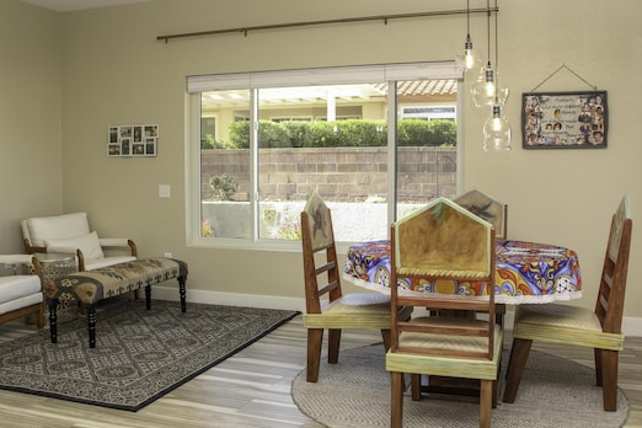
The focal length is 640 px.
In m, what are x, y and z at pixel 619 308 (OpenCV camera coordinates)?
(1.42, 0.45, 3.05)

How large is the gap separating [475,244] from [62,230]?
13.6 feet

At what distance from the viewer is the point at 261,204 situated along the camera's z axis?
5623mm

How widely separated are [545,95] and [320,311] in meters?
2.42

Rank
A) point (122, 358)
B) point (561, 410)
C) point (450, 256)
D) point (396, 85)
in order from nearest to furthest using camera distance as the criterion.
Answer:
point (450, 256), point (561, 410), point (122, 358), point (396, 85)

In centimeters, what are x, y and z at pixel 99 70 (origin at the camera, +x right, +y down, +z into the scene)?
(-208, -135, 599)

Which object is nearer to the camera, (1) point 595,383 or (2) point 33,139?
(1) point 595,383

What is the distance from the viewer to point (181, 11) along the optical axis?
18.5 feet

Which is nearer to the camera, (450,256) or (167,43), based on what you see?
(450,256)

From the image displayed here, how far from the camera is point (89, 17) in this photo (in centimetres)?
599

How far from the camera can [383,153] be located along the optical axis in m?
5.19

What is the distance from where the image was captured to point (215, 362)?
13.0 feet

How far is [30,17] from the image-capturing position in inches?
229

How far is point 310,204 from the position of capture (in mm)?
3611

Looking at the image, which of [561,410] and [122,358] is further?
[122,358]

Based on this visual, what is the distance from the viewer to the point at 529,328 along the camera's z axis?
3.16 metres

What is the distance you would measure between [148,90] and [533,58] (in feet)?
10.9

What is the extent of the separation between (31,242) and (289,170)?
2.27 meters

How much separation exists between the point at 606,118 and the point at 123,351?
368 cm

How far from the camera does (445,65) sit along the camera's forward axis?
488cm

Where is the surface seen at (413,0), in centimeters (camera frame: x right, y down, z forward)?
(72, -166, 492)

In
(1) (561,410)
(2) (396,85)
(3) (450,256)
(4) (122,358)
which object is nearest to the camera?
(3) (450,256)

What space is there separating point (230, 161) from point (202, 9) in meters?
1.35
